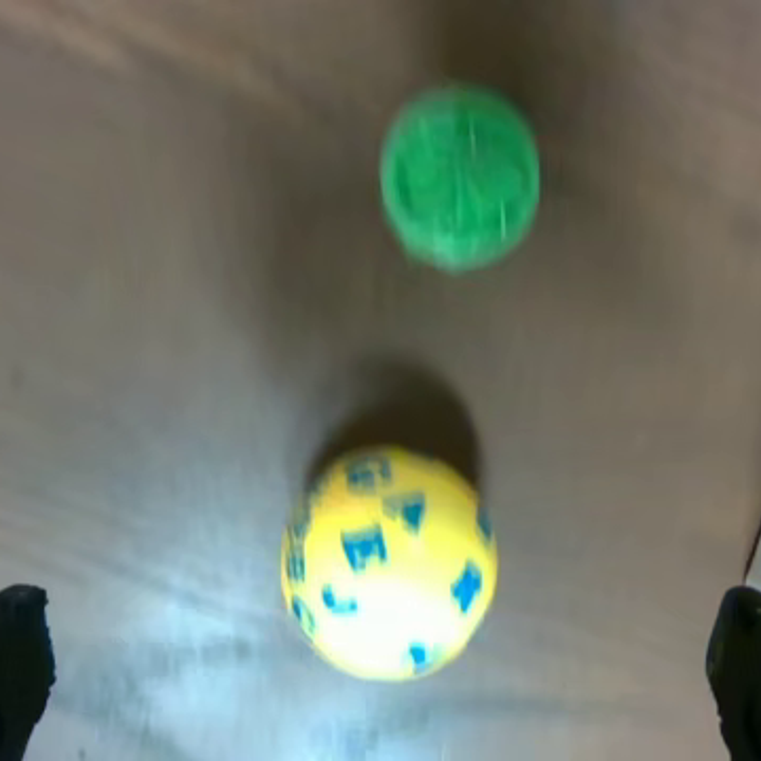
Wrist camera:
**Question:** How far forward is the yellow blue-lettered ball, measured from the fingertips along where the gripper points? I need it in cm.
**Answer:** 7 cm.

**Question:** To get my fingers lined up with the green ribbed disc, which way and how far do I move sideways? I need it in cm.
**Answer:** Right 3 cm.

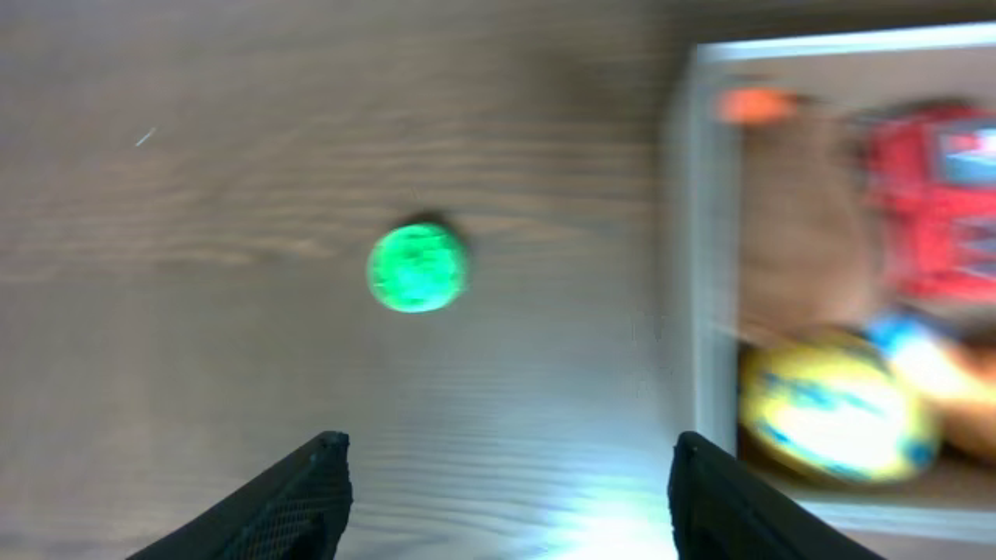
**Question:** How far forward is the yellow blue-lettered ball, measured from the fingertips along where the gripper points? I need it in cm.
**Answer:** 9 cm.

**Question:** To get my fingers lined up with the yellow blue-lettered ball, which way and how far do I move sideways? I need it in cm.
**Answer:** Right 14 cm.

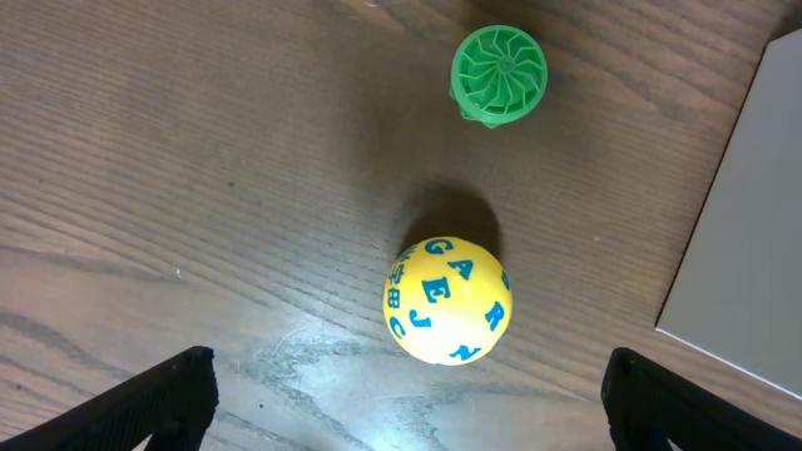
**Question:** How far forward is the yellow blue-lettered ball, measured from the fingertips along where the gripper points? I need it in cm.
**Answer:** 8 cm.

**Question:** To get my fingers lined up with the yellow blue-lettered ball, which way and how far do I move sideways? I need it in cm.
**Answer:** Right 2 cm.

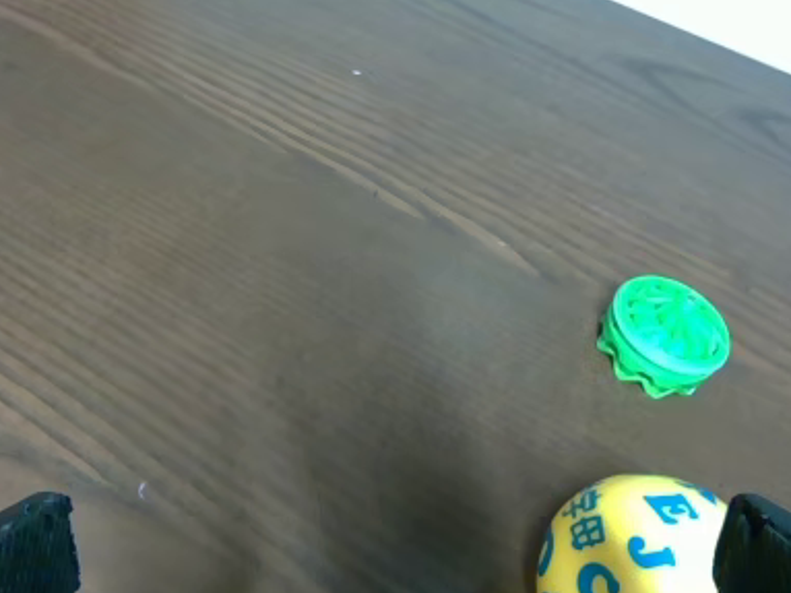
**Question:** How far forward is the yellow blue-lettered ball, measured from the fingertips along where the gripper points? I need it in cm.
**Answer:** 5 cm.

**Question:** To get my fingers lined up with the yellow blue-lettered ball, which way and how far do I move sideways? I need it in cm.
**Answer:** Right 6 cm.

